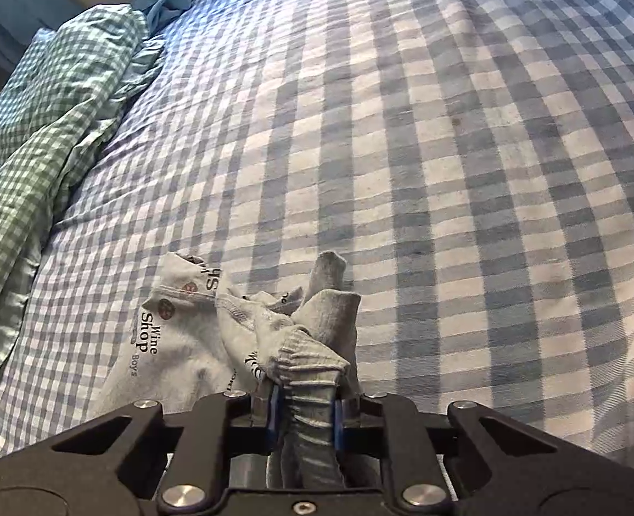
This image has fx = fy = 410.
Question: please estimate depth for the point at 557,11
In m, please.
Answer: The depth is 0.363 m.

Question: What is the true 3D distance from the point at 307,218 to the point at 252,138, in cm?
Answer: Estimated: 15.6 cm.

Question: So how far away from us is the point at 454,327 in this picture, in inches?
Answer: 9.9 in from the camera.

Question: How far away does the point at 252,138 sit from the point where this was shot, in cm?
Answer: Roughly 45.0 cm from the viewpoint.

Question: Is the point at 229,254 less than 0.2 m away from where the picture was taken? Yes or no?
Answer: No.

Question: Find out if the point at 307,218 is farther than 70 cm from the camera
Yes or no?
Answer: No.

